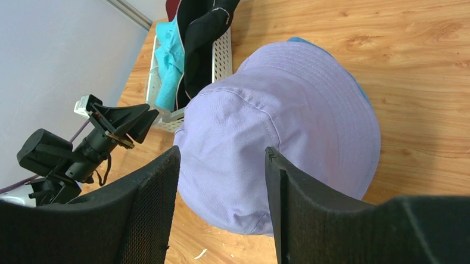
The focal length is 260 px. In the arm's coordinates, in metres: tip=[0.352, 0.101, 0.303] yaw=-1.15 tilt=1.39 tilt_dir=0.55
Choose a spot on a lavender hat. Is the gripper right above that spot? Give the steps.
Lavender hat: pixel (290, 105)
Going straight down, the gripper lands at: (342, 212)
Error right in the picture ≈ 0.018 m, after correcting for the viewing angle (in raw pixels, the point is left of the landing spot)
Error up in the picture ≈ 0.061 m
Picture right, in the arm's axes = (cos(yaw), sin(yaw)) = (cos(-1.15), sin(-1.15)) = (0.408, -0.913)
Picture up, in the arm's axes = (-sin(yaw), cos(yaw)) = (0.913, 0.408)
Move = error right × picture right + error up × picture up = 0.018 × (0.408, -0.913) + 0.061 × (0.913, 0.408) = (0.063, 0.008) m
Goal = tip + move = (0.352, 0.101) + (0.063, 0.008) = (0.415, 0.109) m
Length of the move = √(0.063² + 0.008²) = 0.064 m
Lined up (within 0.02 m)? 0.064 ≥ 0.02, so no
